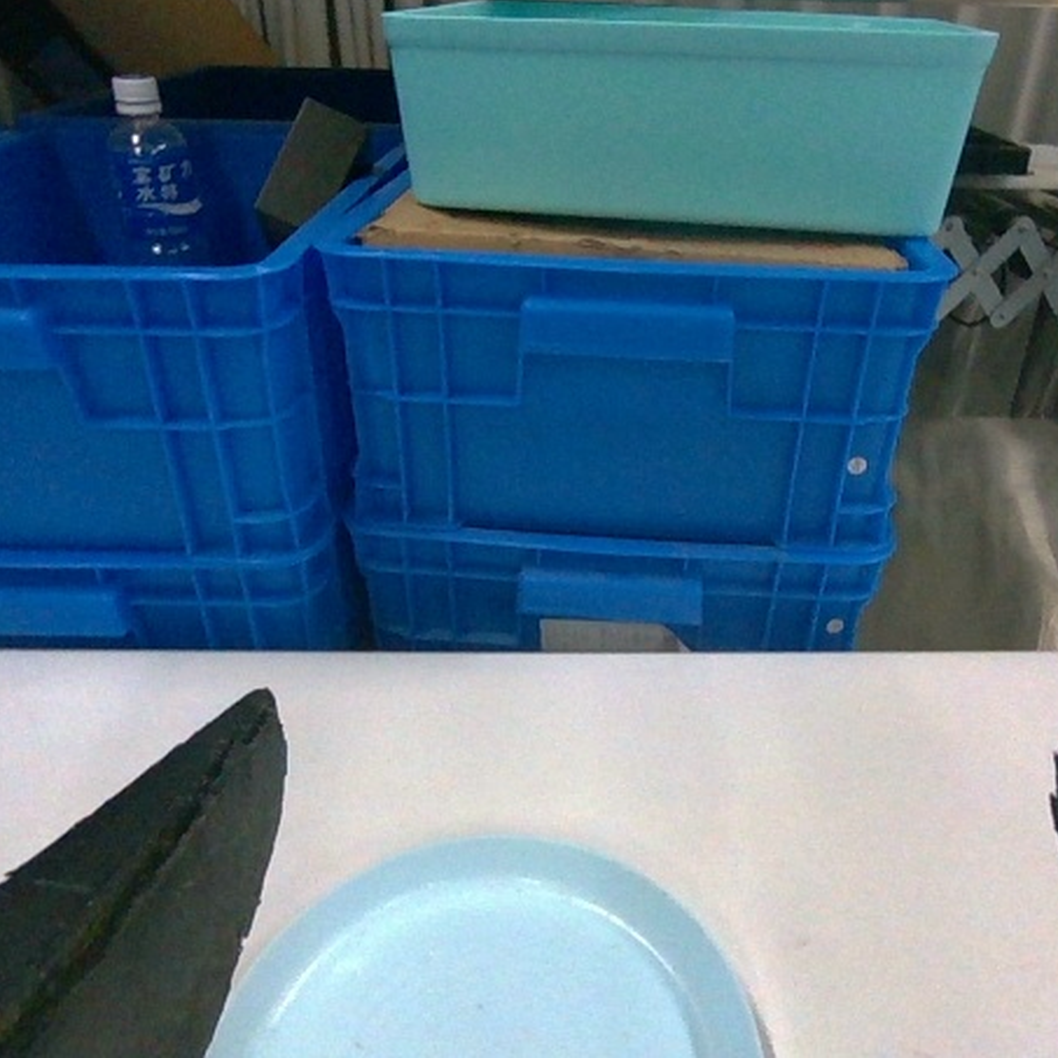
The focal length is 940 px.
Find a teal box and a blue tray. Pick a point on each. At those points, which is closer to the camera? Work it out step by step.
Teal box: at (687, 115), depth ≈ 48.5 cm
Blue tray: at (486, 965), depth ≈ 35.4 cm
Comparison: 35.4 < 48.5
Closer: blue tray
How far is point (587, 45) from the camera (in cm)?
47.2
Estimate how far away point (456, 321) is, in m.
0.47
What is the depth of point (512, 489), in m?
0.52
